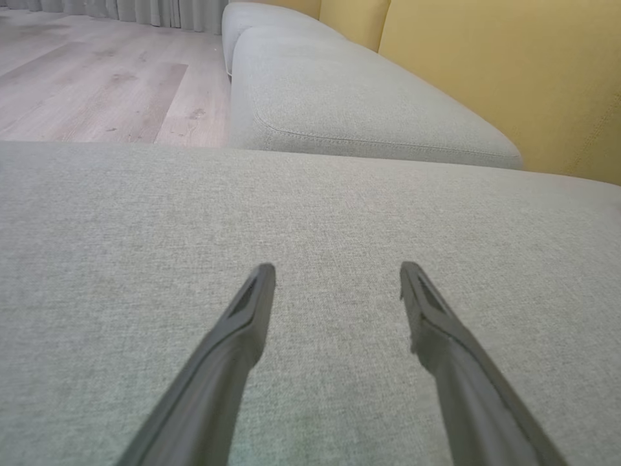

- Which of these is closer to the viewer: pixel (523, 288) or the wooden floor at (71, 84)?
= pixel (523, 288)
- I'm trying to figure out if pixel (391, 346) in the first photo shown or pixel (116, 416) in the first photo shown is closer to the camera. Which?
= pixel (116, 416) in the first photo shown
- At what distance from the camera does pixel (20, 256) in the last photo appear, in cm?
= 16.1
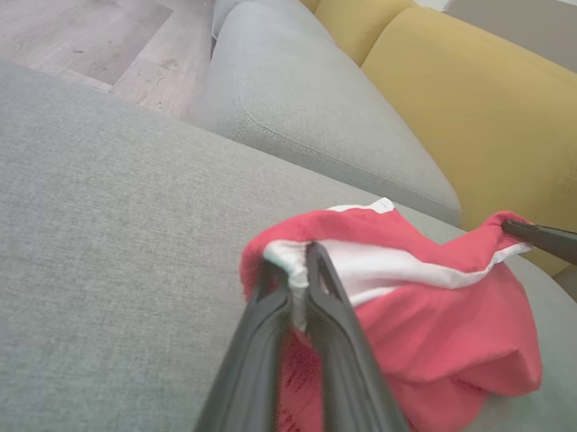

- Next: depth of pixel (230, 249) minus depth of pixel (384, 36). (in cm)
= -118.4
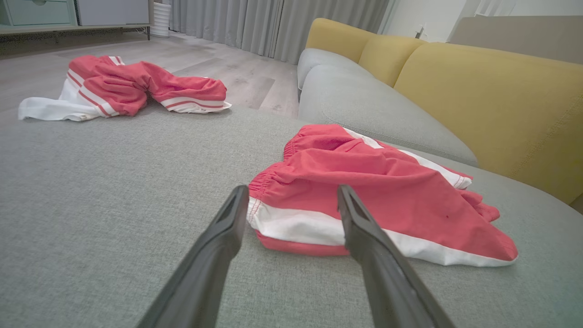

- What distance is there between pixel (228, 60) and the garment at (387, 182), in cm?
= 277.7
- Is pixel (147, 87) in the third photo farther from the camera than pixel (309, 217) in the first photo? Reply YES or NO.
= YES.
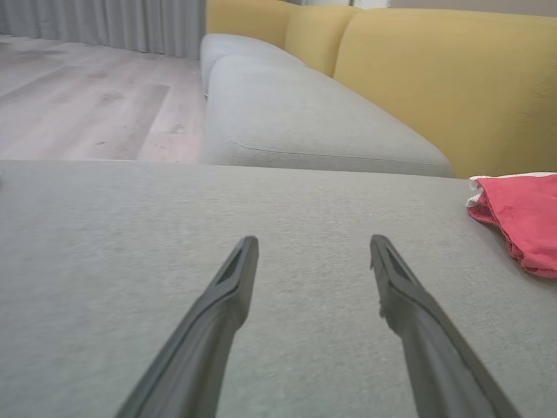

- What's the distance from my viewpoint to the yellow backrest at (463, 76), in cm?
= 68.8
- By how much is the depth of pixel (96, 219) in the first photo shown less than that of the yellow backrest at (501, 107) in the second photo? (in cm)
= 56.8
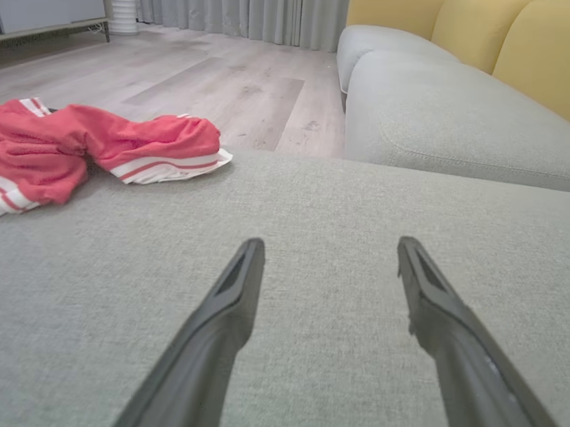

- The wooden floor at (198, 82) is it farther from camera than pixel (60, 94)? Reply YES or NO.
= YES.
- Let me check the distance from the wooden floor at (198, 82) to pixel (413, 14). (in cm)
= 164.5
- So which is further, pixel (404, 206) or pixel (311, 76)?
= pixel (311, 76)
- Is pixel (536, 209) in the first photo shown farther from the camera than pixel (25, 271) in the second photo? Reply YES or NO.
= YES.
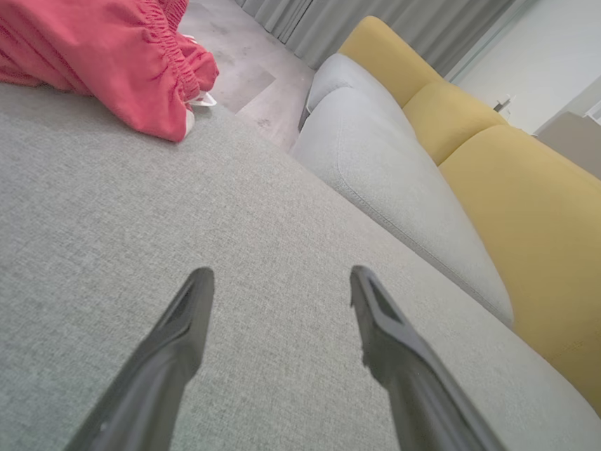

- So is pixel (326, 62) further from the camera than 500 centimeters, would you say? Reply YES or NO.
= NO.
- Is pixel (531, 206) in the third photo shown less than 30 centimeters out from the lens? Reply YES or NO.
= NO.
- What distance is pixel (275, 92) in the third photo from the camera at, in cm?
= 191.1
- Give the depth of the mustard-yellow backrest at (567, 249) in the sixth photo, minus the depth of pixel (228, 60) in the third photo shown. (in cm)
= -167.3
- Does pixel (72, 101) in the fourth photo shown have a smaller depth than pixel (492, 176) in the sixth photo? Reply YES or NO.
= NO.
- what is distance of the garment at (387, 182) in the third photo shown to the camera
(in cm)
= 20.6
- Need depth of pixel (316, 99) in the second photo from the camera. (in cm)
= 63.3
